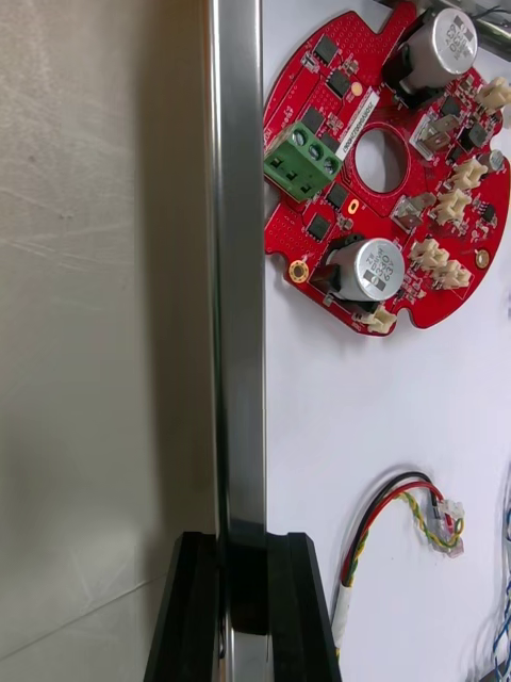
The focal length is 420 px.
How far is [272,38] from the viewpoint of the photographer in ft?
0.364

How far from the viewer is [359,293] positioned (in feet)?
0.383

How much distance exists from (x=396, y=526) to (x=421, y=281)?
3.91 inches

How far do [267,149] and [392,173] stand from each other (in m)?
0.050

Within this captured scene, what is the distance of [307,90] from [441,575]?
8.15 inches

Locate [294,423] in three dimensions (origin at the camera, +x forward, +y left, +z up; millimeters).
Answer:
(134, -15, -26)

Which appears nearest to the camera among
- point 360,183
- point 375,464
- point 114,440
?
point 114,440

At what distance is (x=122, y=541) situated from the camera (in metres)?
0.109

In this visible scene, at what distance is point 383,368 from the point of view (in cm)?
15.1

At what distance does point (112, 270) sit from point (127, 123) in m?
0.033

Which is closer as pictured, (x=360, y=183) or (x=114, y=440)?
(x=114, y=440)

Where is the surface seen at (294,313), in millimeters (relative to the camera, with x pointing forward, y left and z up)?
(128, -15, 8)

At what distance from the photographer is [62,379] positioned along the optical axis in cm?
9.6

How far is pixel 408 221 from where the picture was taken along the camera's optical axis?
5.23 inches

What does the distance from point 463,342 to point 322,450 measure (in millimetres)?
82

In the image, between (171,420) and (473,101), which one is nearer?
(171,420)

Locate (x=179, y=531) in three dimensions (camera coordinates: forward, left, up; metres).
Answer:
(0.118, 0.019, -0.054)

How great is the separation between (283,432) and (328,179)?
0.075 m

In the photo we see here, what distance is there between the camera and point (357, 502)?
6.06 inches

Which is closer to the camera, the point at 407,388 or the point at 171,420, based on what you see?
the point at 171,420

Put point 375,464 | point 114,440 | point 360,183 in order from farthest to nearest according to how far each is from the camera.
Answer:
point 375,464, point 360,183, point 114,440

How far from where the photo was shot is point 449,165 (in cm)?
13.6

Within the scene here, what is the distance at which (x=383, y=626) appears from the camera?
0.174 m
